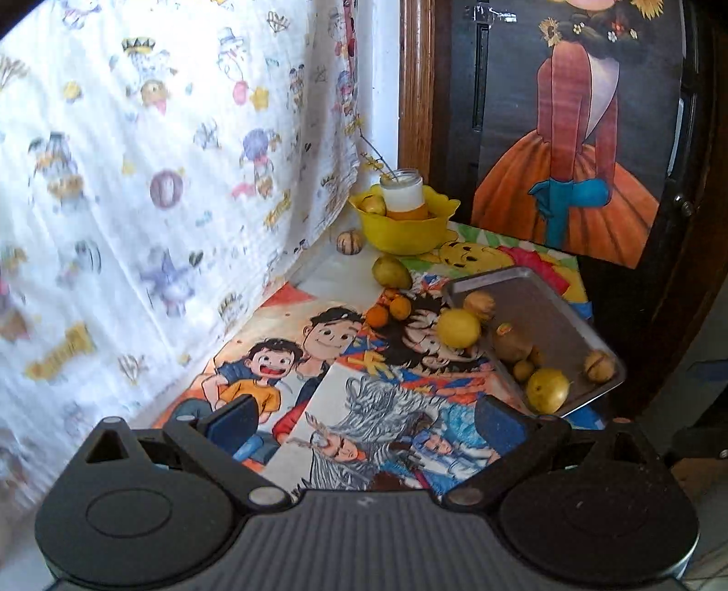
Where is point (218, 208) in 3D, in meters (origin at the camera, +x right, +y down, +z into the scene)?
(-0.147, -0.089, 0.313)

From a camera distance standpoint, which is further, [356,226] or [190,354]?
[356,226]

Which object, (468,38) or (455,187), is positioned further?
(455,187)

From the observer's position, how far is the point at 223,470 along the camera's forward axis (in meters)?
0.067

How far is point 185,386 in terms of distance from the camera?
0.379 m

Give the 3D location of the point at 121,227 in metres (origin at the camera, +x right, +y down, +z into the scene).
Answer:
(-0.197, -0.059, 0.221)

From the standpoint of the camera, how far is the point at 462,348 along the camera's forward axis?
0.450m

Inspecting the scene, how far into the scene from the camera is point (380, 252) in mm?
693

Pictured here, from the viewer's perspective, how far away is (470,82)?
764 millimetres

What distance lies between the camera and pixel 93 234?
7.86 inches

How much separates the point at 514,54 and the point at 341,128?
57.4 cm

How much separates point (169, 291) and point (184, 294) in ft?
0.062

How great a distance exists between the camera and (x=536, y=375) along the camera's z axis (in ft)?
1.172

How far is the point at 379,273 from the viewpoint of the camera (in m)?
0.568

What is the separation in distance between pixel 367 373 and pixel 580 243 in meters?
0.860

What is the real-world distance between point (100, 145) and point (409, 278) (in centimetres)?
49.0

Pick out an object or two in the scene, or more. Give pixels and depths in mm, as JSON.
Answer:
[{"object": "white printed cloth", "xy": [157, 158], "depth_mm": 235}, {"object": "green fruit", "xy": [390, 271], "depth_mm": 562}, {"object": "jar", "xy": [405, 195], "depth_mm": 612}, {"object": "cartoon mat", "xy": [291, 364], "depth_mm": 442}, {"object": "striped fruit", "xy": [349, 240], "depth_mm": 667}, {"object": "yellow fruit", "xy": [547, 391], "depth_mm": 337}]

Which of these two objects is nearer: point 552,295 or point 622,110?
point 552,295
